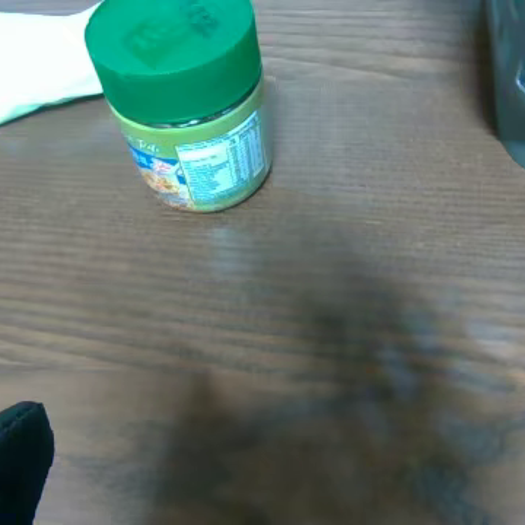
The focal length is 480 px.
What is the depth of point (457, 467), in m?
0.17
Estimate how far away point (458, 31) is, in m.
0.30
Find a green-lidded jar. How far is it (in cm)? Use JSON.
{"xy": [174, 48], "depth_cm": 17.5}
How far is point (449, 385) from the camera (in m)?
0.18
